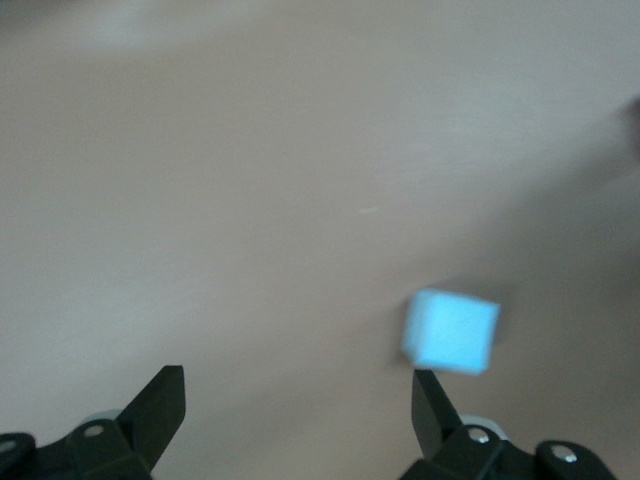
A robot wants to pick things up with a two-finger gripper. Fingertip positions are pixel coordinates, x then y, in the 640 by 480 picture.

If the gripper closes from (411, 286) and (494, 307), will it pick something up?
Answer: Yes

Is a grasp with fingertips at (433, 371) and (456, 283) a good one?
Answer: Yes

